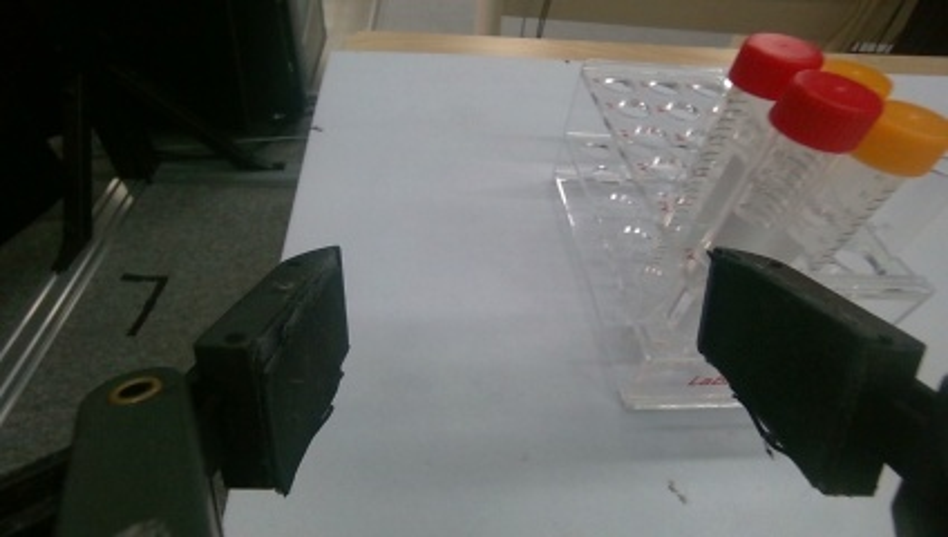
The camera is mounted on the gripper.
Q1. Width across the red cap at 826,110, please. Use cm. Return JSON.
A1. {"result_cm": 2.2}

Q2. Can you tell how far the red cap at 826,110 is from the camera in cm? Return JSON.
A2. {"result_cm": 11.7}

